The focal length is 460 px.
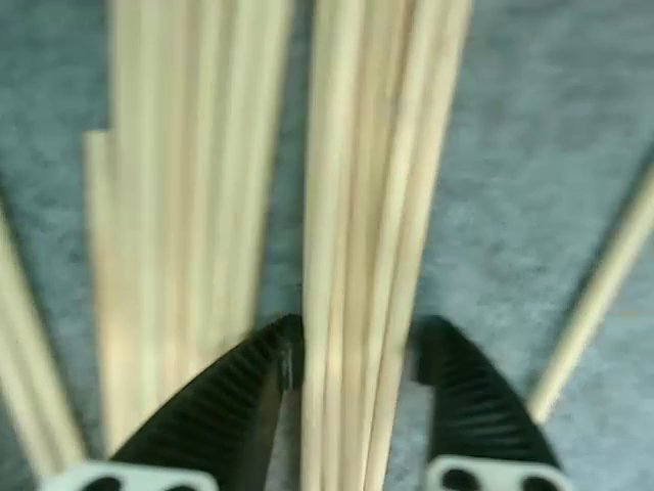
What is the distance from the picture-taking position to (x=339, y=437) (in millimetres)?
126

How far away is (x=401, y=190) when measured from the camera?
0.340 feet

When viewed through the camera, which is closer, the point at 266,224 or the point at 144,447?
the point at 144,447

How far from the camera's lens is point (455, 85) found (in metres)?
0.098

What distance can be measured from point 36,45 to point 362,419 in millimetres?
116

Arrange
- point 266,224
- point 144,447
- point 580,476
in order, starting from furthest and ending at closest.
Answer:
point 580,476 → point 266,224 → point 144,447

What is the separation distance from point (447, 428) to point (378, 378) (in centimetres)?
3.6

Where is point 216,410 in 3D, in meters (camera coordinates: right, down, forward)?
(-0.024, 0.033, 0.092)

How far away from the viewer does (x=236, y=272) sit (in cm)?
11.3

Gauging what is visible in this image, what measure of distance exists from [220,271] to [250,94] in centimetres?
4.2

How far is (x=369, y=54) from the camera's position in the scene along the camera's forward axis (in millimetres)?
94

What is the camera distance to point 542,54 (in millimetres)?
99

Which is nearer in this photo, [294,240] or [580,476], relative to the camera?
[294,240]

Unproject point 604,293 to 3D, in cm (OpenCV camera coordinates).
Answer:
(6.8, 1.2, 11.8)

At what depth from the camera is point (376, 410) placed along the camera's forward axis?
0.123 m

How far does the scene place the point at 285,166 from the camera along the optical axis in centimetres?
10.7

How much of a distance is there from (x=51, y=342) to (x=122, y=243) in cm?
3.8

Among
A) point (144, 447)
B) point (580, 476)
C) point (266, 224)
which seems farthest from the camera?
point (580, 476)

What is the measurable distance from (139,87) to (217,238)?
0.036 metres

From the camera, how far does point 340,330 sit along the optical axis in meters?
0.116

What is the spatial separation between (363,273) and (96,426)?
0.298 feet

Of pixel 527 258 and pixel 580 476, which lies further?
pixel 580 476

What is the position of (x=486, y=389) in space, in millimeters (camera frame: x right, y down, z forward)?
(30, 29, 94)
